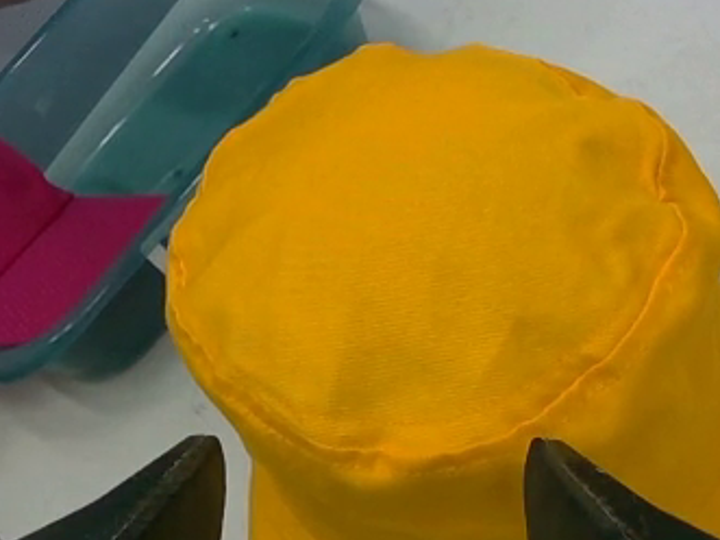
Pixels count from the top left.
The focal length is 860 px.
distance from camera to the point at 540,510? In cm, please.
13.0cm

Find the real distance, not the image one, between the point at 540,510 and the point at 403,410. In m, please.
0.073m

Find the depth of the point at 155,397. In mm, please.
533mm

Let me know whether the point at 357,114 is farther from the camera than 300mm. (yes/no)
no

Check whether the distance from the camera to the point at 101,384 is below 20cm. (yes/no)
no

